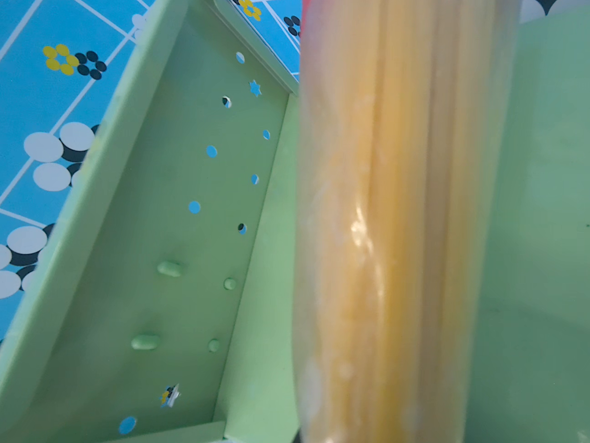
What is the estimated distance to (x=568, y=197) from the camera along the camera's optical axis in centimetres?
9.5

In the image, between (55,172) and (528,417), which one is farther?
(55,172)

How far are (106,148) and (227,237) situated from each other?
0.218ft

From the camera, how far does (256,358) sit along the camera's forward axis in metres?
0.161

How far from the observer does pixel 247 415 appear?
152 millimetres

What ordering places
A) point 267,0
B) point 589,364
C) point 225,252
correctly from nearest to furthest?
point 589,364
point 225,252
point 267,0

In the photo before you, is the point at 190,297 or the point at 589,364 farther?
the point at 190,297

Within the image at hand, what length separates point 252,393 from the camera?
15.5 centimetres

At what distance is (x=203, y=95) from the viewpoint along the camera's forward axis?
172 mm

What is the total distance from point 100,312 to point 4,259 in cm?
46.3

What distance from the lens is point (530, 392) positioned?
8.5 centimetres

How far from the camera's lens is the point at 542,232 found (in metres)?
0.097

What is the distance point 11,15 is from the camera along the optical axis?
435 mm

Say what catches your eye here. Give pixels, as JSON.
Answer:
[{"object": "red pasta package", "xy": [393, 246]}]

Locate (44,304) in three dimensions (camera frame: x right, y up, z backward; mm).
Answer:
(-76, -24, -115)

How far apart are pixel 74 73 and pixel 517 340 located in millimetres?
575

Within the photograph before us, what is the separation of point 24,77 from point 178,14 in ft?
1.342

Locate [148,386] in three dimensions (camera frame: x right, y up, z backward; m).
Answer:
(-0.059, -0.065, -0.143)
